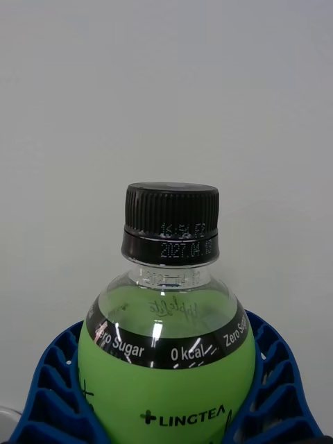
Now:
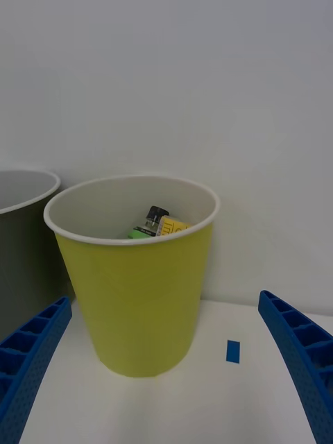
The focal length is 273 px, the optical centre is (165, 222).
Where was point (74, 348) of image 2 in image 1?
out of view
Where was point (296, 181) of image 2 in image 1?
out of view
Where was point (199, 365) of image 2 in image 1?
out of view
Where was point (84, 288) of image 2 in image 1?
out of view
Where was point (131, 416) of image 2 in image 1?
out of view
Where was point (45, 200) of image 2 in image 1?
out of view
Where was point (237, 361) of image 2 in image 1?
out of view
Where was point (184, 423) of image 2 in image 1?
out of view
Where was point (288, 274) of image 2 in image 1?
out of view
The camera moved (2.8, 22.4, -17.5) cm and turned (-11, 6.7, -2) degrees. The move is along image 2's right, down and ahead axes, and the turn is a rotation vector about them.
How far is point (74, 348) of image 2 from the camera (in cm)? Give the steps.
Match in image 1: out of view, so can't triangulate
Estimated depth ≈ 40.9 cm
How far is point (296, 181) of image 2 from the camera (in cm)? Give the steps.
Match in image 1: out of view, so can't triangulate
Estimated depth ≈ 37.7 cm
